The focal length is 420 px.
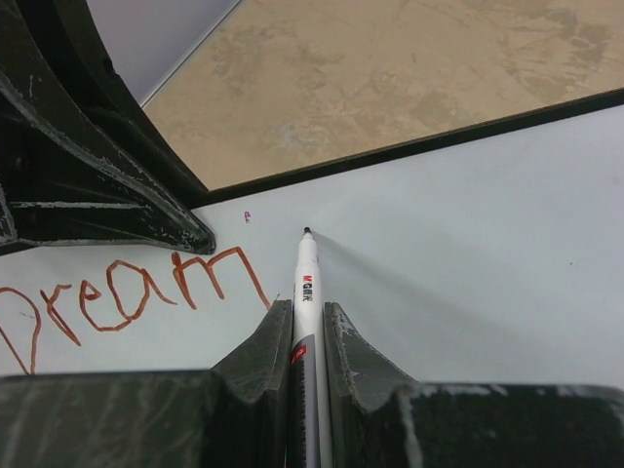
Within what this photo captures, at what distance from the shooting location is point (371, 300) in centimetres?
19.7

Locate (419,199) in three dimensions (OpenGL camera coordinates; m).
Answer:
(0.045, 0.014, -0.176)

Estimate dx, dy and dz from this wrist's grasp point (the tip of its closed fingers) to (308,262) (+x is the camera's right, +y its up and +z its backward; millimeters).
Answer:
(-1, 18, -6)

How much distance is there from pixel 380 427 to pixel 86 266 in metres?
0.21

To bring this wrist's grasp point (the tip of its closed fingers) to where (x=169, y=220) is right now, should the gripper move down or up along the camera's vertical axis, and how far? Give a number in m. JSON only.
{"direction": "up", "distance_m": 0.034}

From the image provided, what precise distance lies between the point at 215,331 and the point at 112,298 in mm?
56

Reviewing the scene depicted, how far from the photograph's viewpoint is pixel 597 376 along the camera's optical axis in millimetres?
191

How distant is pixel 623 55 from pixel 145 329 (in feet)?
1.56

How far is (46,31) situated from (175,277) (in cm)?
11.3

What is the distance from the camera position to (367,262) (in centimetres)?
19.0

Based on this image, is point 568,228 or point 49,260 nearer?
point 568,228

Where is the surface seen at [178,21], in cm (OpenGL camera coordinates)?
(-18.9, 30.1, -60.2)

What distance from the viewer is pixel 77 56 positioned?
153 millimetres

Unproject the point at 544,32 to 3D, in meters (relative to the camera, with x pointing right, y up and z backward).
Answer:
(0.240, 0.208, -0.433)

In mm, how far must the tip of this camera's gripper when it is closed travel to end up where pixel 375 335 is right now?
67

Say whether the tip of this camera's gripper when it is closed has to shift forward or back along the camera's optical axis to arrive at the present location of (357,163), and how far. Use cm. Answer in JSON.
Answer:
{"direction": "forward", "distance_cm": 2.7}

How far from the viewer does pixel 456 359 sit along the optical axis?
201mm

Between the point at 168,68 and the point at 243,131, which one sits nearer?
the point at 243,131

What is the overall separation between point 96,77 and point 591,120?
0.19 metres

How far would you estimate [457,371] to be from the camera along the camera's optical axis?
203mm

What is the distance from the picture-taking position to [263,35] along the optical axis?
0.57 m

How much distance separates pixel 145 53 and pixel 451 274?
570mm

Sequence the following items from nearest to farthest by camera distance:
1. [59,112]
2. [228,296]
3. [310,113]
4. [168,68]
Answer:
[59,112] → [228,296] → [310,113] → [168,68]

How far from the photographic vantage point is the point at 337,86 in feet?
1.63

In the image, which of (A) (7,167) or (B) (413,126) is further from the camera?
(B) (413,126)

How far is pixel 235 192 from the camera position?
189 millimetres

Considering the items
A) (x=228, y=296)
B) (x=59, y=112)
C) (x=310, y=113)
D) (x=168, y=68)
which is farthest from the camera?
(x=168, y=68)
